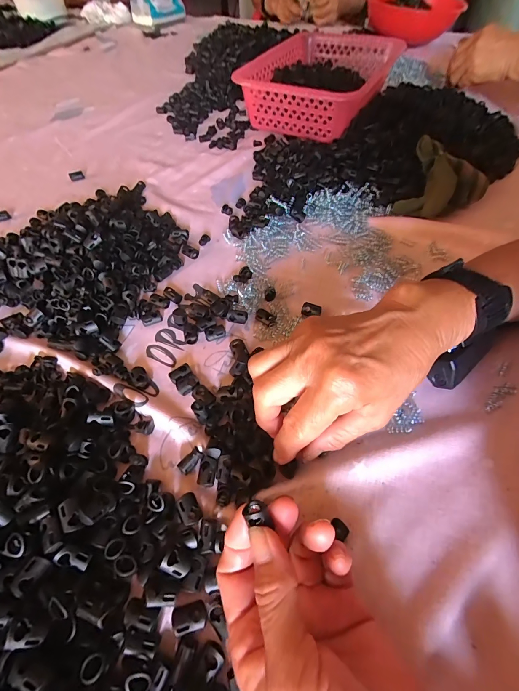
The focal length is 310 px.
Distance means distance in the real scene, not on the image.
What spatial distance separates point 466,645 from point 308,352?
19.6cm

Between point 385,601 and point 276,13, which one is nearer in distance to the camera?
point 385,601

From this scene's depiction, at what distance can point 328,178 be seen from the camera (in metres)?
0.41

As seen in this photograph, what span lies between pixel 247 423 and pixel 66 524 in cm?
13.4

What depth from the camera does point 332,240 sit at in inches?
15.19

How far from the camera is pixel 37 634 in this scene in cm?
17.0

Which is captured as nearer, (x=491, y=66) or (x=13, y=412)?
(x=13, y=412)

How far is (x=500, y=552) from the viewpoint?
208mm

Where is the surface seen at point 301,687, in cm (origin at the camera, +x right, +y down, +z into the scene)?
(1.7, 13.4, 12.3)

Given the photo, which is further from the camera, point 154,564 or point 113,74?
point 113,74

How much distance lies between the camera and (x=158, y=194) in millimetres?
447

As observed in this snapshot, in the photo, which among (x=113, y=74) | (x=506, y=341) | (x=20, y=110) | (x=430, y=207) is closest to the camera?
(x=506, y=341)

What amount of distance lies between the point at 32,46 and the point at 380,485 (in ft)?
4.15

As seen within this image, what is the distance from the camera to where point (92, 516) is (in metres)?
0.20

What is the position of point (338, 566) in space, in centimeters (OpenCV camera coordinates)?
(4.2, 11.8, 16.8)

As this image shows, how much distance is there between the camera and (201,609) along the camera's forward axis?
19.3cm

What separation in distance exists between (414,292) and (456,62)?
611mm

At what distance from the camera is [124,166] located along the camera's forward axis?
0.48 meters

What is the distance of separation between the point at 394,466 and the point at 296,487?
77mm

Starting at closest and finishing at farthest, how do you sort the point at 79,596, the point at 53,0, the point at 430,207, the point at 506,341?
1. the point at 79,596
2. the point at 506,341
3. the point at 430,207
4. the point at 53,0

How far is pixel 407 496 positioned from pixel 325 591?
9.2cm

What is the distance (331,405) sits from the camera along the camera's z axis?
7.49 inches

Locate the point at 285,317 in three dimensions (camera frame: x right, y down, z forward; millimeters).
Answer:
(26, -28, 318)
